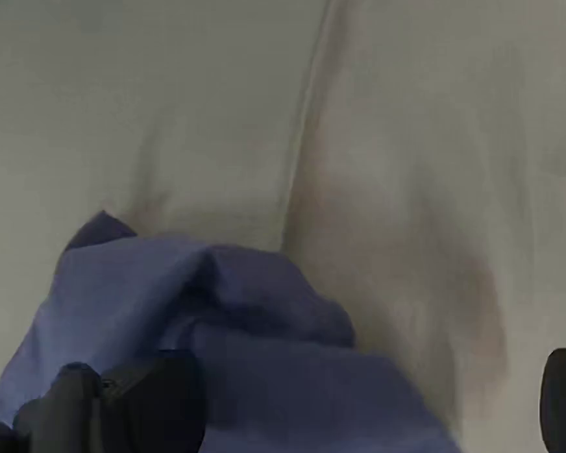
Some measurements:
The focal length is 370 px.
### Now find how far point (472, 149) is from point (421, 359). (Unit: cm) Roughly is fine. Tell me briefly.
Straight-line distance, point (421, 359) to point (472, 149): 8 centimetres.

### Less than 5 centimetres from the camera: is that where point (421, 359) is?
nope

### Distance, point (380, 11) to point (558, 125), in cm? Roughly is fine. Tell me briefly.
Measured in 3D, the distance from point (380, 11) to point (558, 125) is 11 centimetres.

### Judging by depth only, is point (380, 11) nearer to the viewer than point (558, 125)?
nope

